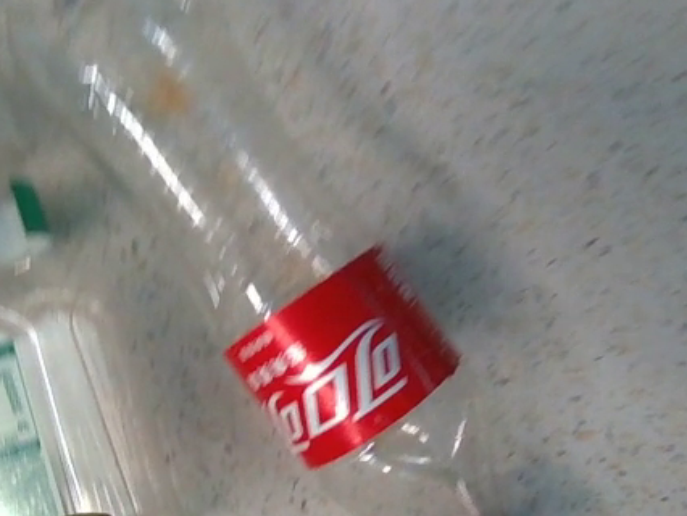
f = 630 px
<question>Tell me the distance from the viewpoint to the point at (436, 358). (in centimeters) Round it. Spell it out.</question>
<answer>nineteen centimetres</answer>
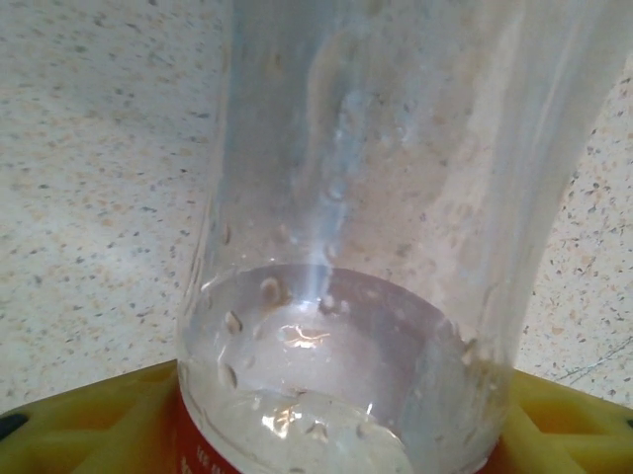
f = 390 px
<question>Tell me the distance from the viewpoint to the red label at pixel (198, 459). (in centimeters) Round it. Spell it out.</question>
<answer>seven centimetres</answer>
